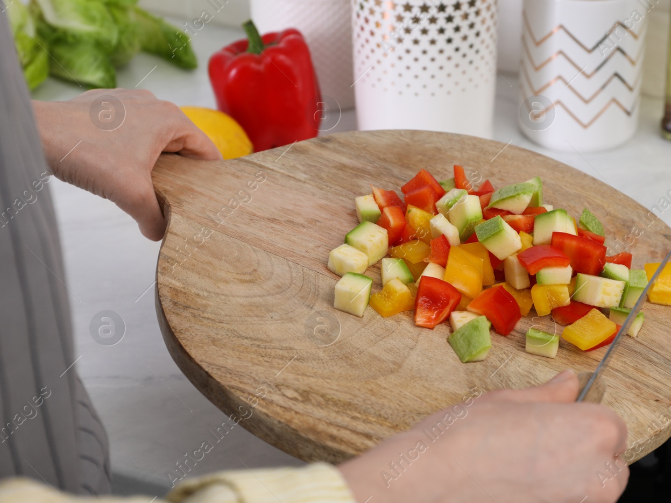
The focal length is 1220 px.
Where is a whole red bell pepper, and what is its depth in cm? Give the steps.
Position in the image: (268, 87)
Endpoints: (239, 41), (302, 139)
Span in pixels = sqrt((302 - 239)^2 + (139 - 41)^2) = 117 px
Real span: about 9.4 cm
Distance from the camera = focal length * real span / span in pixels = 1220 * 9.4 / 117 = 98.0 cm
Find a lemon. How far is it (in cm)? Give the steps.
Position in the image: (220, 131)
Endpoints: (186, 106), (249, 153)
Span in pixels = sqrt((249 - 186)^2 + (153 - 106)^2) = 79 px
Real span: about 6.1 cm
Distance from the camera = focal length * real span / span in pixels = 1220 * 6.1 / 79 = 94.2 cm
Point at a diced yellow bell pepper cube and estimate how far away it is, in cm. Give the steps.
Position in the image: (589, 330)
Endpoints: (562, 335), (615, 323)
Span in pixels = sqrt((615 - 562)^2 + (335 - 323)^2) = 54 px
Real span: about 3.1 cm
Distance from the camera = focal length * real span / span in pixels = 1220 * 3.1 / 54 = 70.0 cm
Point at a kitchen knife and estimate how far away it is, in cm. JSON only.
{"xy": [622, 331], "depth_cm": 65.7}
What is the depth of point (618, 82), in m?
0.939
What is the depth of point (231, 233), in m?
0.750
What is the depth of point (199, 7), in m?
1.178
